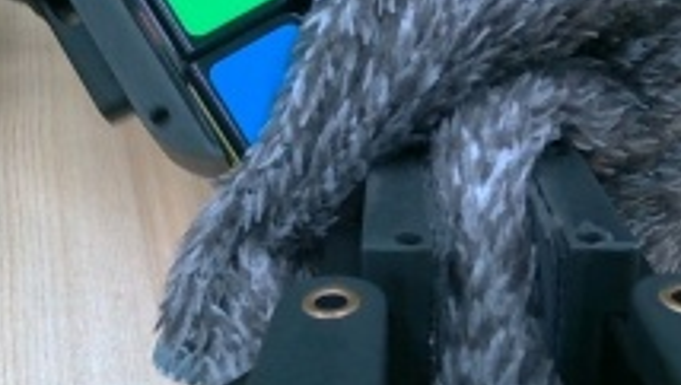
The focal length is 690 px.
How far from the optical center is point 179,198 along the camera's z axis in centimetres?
25.1

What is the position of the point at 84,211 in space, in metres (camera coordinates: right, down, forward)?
(-0.087, 0.006, 0.250)

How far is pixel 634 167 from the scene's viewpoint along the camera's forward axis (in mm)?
93

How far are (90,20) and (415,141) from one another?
0.061 meters

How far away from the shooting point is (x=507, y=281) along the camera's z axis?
7.7cm

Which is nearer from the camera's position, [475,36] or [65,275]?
[475,36]

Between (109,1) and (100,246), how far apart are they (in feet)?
0.458

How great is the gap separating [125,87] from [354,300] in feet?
0.222

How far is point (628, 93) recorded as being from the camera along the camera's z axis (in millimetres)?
87

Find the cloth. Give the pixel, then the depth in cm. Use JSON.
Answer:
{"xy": [568, 27], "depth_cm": 8.0}

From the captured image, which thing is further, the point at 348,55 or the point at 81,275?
the point at 81,275

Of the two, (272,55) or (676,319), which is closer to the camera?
(676,319)

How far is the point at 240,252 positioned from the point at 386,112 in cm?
2.5

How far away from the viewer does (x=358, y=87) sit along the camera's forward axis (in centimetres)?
8.5

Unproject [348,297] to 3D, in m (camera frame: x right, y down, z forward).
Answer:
(0.001, 0.010, 0.067)

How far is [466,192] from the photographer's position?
0.081m

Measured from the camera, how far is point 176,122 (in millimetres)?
119

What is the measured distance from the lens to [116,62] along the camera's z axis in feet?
0.382
